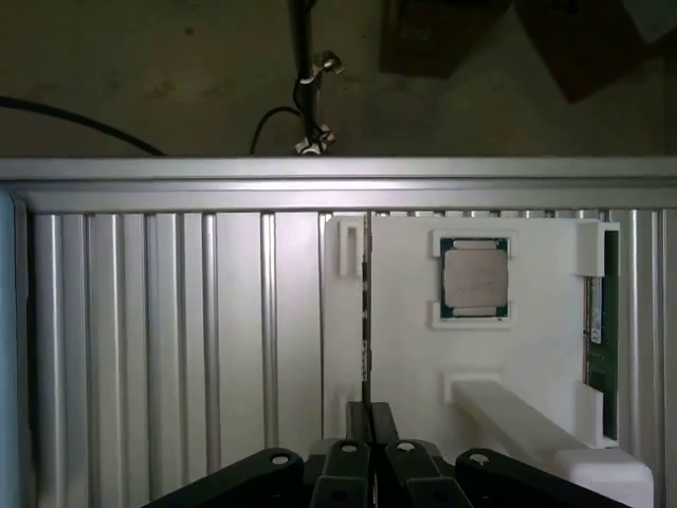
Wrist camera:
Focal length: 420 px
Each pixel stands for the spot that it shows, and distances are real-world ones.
Query: How far is it from pixel column 115, row 380 over to pixel column 479, row 107?
Result: 115.9 centimeters
Query: How far off is the white tray at column 529, row 361 from whoever took this picture?
Result: 28.6 centimeters
Query: Work out how much farther pixel column 377, row 128 lies from the camera than pixel column 141, row 372 does.
Result: 86.3 centimeters
